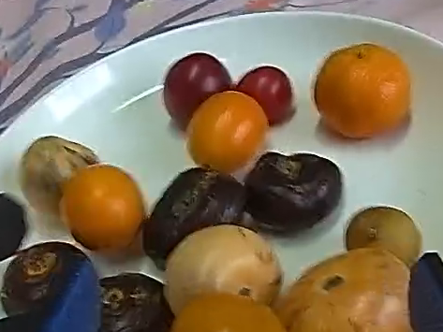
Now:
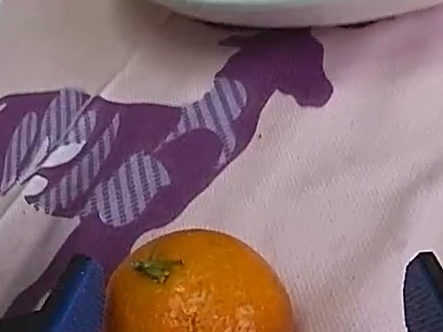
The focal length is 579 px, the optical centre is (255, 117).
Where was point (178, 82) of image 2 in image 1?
out of view
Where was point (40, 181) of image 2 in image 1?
out of view
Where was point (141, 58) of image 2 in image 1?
out of view
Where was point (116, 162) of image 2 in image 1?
out of view
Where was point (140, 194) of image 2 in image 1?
out of view
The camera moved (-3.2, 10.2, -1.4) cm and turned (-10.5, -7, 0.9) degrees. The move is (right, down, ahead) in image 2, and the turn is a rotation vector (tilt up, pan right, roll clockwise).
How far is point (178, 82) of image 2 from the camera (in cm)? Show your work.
Same point in image 1: out of view, so can't triangulate
Depth ~ 22.6 cm
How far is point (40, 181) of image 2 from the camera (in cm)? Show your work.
Same point in image 1: out of view, so can't triangulate
Depth ~ 21.3 cm
